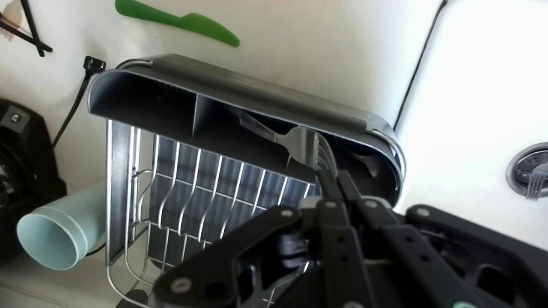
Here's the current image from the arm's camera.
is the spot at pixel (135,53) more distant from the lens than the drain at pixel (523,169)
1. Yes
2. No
2
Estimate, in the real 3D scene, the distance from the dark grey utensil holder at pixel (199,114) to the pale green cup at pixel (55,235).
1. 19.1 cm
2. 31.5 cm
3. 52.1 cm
2
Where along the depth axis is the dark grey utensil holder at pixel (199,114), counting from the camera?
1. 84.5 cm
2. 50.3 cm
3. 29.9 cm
3
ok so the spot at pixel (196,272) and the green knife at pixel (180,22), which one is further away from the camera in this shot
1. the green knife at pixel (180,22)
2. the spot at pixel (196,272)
1
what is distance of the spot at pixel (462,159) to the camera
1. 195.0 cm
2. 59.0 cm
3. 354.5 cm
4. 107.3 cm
2
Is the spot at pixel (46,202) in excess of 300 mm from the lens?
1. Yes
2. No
1
